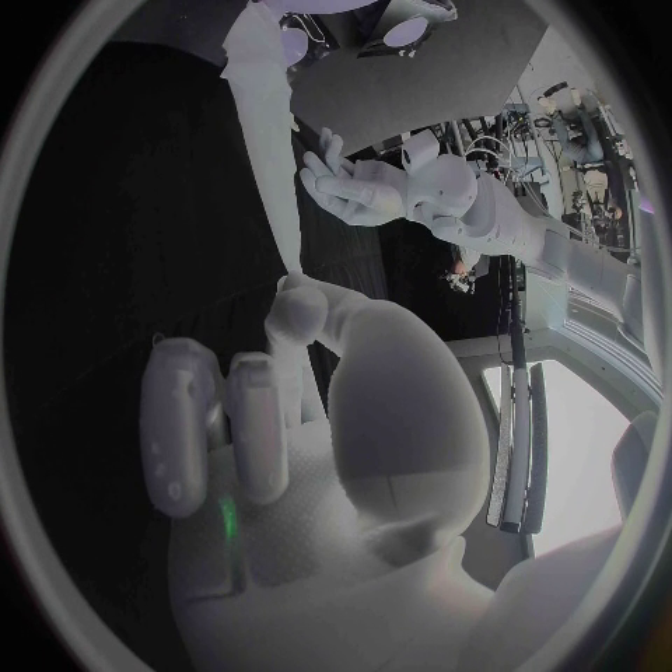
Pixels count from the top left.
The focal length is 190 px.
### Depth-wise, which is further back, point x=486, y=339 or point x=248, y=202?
point x=486, y=339

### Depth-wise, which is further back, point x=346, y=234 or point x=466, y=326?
point x=466, y=326

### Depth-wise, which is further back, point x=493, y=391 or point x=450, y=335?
point x=450, y=335

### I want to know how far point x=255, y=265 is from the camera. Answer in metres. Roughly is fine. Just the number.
0.6

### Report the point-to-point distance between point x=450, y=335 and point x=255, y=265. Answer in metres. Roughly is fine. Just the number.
2.8

